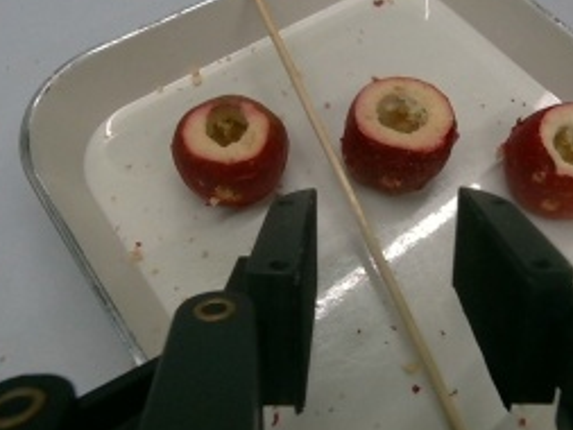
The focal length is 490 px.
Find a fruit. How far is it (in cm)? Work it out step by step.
Location: (229, 145)
Edge pixels: (173, 150), (286, 150)
Apparent size = 286 − 173 = 113 px
Real size ≈ 2.8 cm
Distance = focal length × real size ÷ apparent size = 490 × 2.8 ÷ 113 = 12.1 cm
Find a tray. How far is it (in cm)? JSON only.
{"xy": [392, 5], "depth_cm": 17.5}
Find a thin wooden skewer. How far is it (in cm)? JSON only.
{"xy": [458, 424], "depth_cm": 11.0}
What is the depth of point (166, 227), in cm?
12.8
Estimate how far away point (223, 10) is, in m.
0.150
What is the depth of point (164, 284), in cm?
12.1
